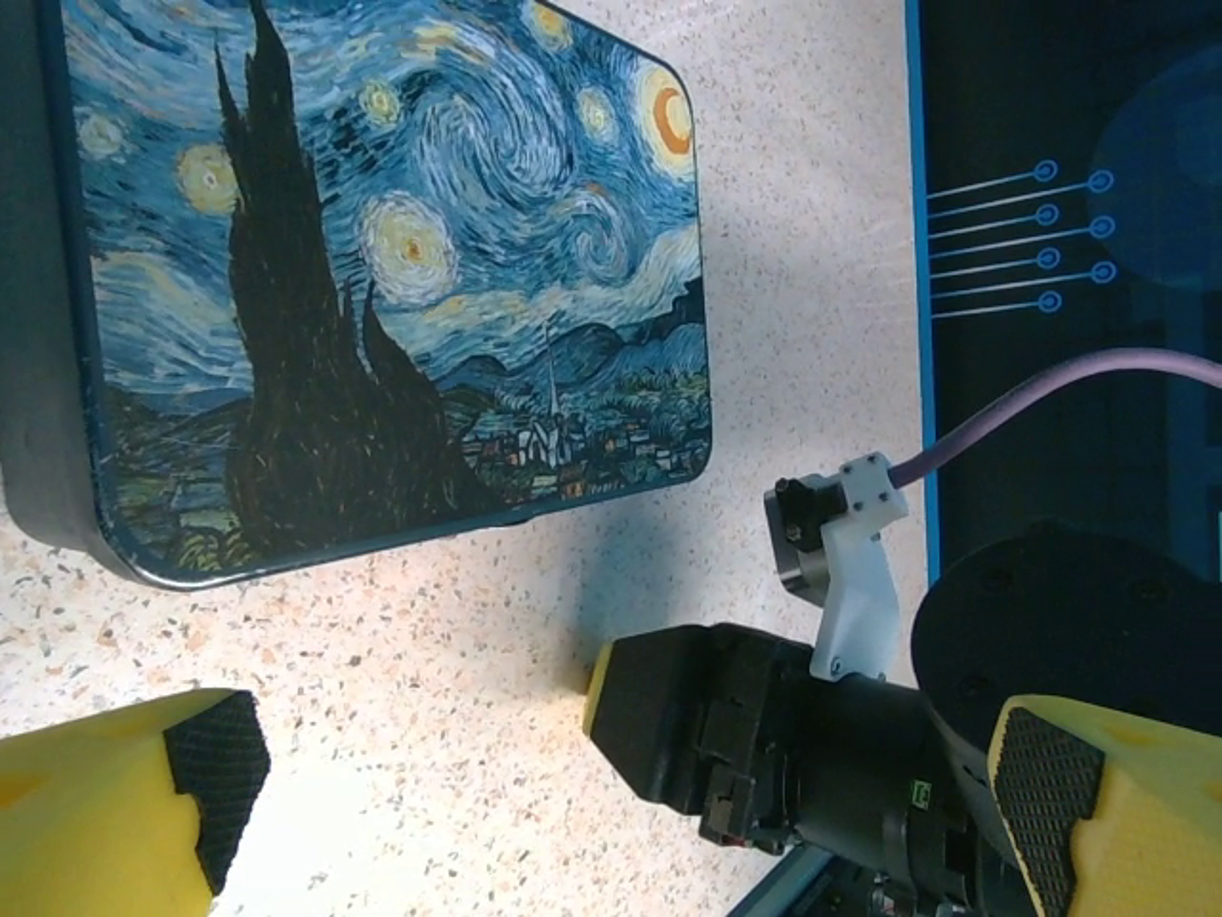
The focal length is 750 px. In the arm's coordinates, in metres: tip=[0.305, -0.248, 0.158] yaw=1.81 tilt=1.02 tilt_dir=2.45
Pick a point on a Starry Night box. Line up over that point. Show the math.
Starry Night box: at (350, 266)
Going straight down, the gripper lands at: (162, 617)
Offset right in the image: about 0.004 m
Offset up in the image: about 0.074 m
Image right, in the arm's axes = (cos(yaw), sin(yaw)) = (cos(1.81), sin(1.81)) = (-0.237, 0.972)
Image up, in the arm's axes = (-sin(yaw), cos(yaw)) = (-0.972, -0.237)
Move = offset right * image right + offset up * image up = 0.004 * (-0.237, 0.972) + 0.074 * (-0.972, -0.237) = (-0.073, -0.014) m
New position = tip + move = (0.305, -0.248) + (-0.073, -0.014) = (0.232, -0.262) m
Length of the move = sqrt((-0.073)^2 + (-0.014)^2) = 0.074 m
Lined up before the move (within 0.02 m)? 0.074 >= 0.02, so no
